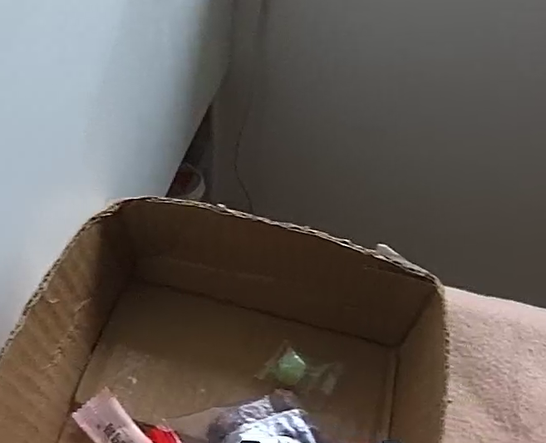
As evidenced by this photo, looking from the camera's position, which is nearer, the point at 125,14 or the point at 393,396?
the point at 393,396

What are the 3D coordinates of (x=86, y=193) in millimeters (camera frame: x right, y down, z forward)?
(-121, -22, 319)

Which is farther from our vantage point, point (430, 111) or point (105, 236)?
point (430, 111)

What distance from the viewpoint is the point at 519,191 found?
2.378ft

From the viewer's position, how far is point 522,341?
0.884 ft

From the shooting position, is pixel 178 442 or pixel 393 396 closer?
pixel 178 442

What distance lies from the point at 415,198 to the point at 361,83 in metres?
0.219

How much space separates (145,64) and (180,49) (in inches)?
3.35

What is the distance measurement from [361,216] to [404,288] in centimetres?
61.5

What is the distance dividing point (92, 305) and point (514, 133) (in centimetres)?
61.8

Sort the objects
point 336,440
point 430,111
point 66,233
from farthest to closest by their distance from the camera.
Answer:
point 430,111 > point 66,233 > point 336,440

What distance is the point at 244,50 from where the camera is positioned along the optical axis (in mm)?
657

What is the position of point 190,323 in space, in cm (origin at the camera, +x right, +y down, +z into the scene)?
(-4.3, 5.1, 25.7)

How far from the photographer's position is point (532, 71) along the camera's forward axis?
58.0 cm

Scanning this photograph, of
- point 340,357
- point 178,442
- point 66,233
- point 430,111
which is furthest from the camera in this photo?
point 430,111

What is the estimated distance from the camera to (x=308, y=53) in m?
0.643

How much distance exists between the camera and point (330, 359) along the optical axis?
0.251 meters

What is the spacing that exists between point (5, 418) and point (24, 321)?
4.0 centimetres

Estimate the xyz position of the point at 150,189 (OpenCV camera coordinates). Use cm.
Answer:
(-11.1, -3.2, 45.8)

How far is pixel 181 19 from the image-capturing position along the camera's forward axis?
0.433 metres

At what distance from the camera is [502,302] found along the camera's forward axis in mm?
291

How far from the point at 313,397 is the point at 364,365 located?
34 millimetres

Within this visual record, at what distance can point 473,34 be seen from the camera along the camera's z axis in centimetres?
56.9
